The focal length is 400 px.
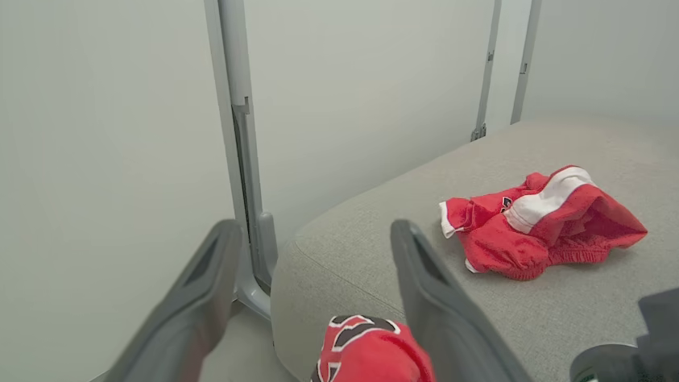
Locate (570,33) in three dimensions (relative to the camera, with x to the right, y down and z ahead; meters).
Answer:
(0.730, -0.497, 1.251)

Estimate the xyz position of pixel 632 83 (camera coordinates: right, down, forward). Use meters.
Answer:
(0.873, -0.320, 1.173)

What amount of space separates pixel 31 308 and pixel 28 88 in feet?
1.07

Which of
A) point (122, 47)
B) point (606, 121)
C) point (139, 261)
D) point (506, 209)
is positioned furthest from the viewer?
point (606, 121)

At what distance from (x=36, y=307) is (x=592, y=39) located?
153.3cm

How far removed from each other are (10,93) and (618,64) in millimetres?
1461

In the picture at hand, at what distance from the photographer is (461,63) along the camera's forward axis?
1.32m

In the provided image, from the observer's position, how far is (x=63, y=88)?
20.90 inches

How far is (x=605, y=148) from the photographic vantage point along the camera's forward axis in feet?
2.74

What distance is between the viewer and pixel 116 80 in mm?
580

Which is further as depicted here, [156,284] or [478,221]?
[156,284]

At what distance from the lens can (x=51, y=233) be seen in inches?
22.16

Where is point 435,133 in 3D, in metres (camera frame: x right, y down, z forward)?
(0.326, -0.194, 1.343)

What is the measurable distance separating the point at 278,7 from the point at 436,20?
57.9cm

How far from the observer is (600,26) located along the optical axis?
118.4 cm

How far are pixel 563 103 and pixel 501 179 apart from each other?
850 millimetres

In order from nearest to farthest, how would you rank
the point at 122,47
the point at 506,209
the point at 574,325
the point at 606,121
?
1. the point at 574,325
2. the point at 506,209
3. the point at 122,47
4. the point at 606,121

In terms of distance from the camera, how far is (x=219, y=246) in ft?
0.29

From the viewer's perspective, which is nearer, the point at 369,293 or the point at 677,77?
the point at 369,293

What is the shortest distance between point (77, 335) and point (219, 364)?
0.908 feet

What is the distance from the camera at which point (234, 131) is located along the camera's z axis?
77.1cm

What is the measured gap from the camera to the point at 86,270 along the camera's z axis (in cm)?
61.4

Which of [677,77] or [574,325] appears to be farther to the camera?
[677,77]
